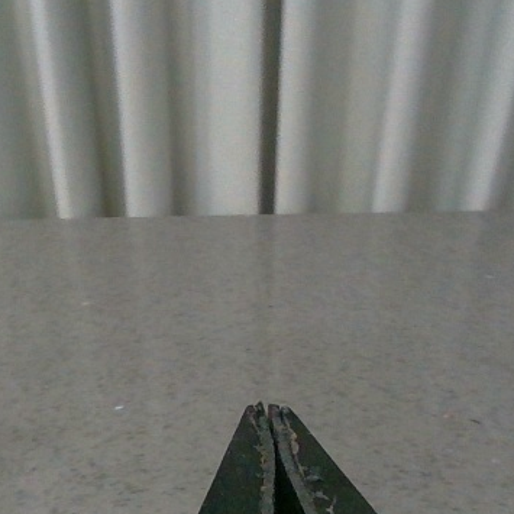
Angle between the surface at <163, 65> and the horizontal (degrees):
89
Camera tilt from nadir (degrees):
64
